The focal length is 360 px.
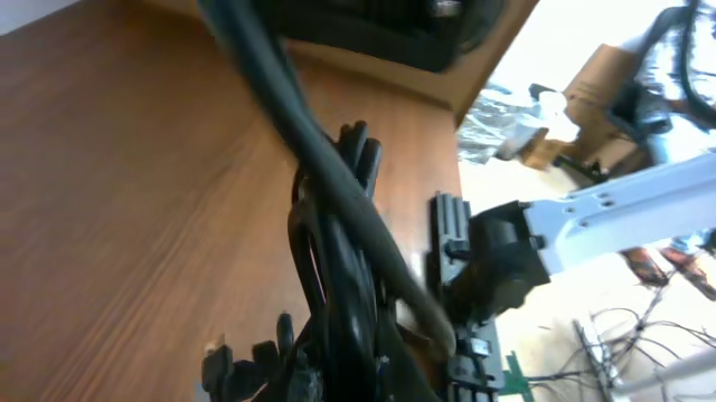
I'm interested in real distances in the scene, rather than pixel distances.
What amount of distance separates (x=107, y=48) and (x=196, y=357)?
587 millimetres

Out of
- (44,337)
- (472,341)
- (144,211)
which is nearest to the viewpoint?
(44,337)

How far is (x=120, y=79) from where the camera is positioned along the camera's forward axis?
1.946 feet

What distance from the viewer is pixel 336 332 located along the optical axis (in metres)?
0.079

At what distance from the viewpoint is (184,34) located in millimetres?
742

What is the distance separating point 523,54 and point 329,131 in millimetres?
1851

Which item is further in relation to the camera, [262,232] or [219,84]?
[219,84]

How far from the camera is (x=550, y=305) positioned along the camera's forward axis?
166.4 centimetres

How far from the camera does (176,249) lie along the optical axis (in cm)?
42.2

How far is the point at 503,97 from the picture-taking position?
2064 mm

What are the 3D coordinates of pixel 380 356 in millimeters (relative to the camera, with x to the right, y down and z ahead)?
(4, 31, 73)

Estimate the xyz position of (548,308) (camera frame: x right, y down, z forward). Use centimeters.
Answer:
(86.6, 48.9, 164.4)

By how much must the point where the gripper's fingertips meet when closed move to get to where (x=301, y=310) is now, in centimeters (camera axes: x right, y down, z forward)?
(-6.5, 9.2, 32.1)

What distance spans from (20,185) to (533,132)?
239.5 centimetres

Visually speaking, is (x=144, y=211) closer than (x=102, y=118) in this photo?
Yes

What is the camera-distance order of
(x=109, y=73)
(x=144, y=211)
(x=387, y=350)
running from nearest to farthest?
(x=387, y=350) < (x=144, y=211) < (x=109, y=73)

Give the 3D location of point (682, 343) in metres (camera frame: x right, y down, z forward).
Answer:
(1.334, 0.584, 1.479)

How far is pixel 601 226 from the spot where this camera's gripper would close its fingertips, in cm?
31.3

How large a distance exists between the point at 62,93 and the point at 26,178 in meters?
0.177

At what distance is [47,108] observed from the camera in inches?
19.97

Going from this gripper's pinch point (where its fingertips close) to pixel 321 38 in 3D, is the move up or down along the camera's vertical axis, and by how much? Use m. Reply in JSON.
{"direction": "up", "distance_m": 0.082}

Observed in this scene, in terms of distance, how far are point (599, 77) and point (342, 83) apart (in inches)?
76.36

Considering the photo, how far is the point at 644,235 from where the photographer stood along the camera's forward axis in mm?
317

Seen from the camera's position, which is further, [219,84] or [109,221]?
[219,84]

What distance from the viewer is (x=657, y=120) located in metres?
1.550

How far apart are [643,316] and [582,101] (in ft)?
4.107

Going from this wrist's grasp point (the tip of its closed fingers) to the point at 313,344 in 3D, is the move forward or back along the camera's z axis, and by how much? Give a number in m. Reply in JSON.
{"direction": "back", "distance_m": 0.022}
